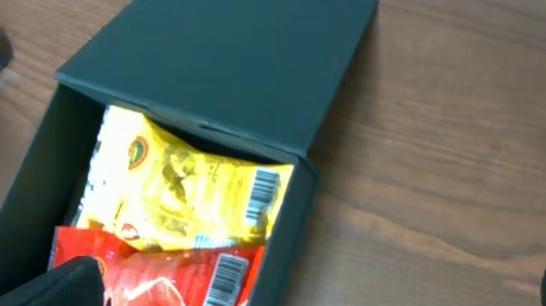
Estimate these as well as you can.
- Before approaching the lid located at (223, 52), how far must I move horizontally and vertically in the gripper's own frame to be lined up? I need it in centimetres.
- Left by 7.4 centimetres and down by 2.4 centimetres
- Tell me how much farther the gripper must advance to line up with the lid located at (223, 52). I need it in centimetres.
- About 27.1 centimetres
